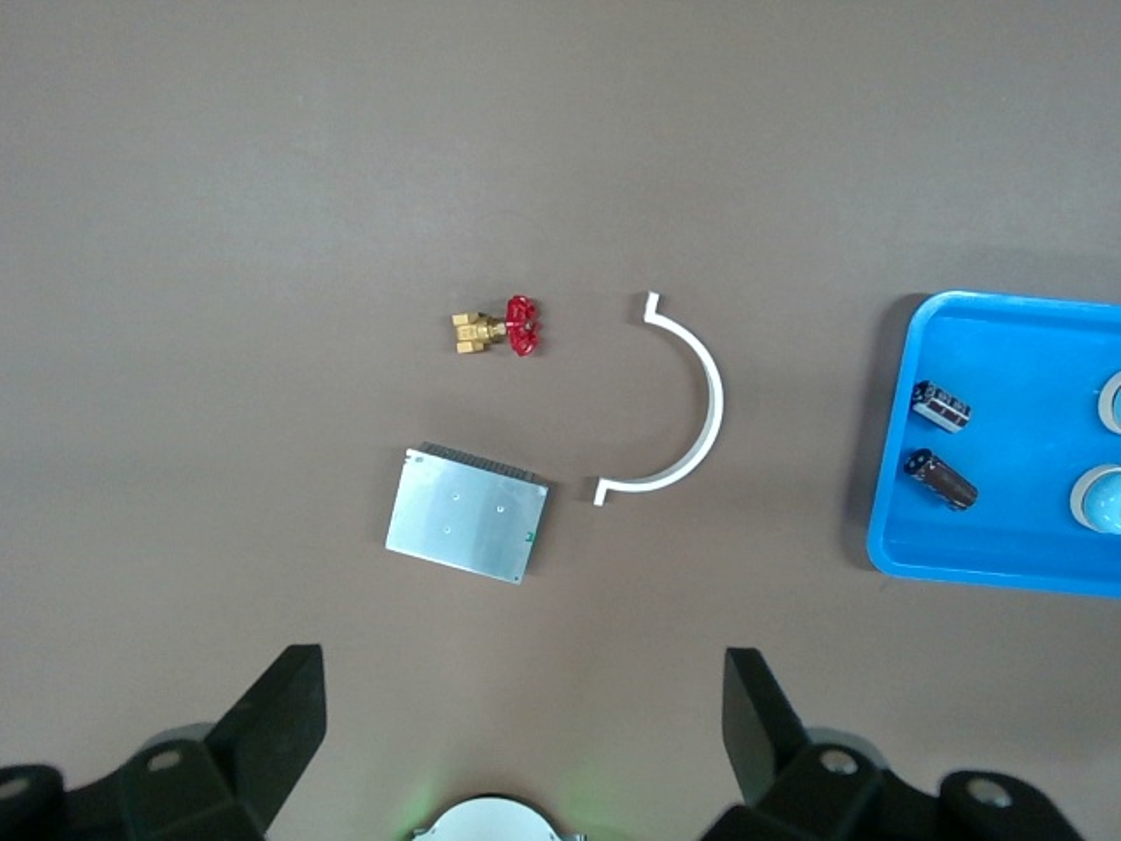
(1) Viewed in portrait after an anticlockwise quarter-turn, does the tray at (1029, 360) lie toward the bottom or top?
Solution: top
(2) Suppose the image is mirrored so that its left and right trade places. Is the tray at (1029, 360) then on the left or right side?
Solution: left
